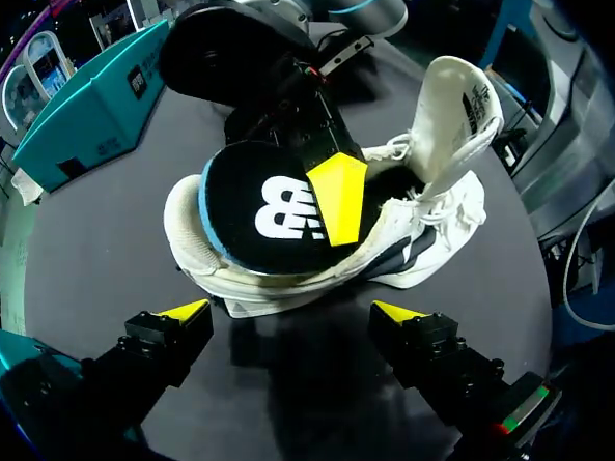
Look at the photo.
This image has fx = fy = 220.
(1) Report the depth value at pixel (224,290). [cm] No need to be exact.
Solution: 11 centimetres
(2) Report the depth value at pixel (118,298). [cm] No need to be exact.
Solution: 16 centimetres
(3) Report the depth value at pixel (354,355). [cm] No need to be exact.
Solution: 17 centimetres
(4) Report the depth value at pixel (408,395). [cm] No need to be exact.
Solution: 15 centimetres
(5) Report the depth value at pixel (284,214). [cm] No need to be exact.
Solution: 9 centimetres
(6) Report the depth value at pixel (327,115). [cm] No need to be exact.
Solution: 10 centimetres
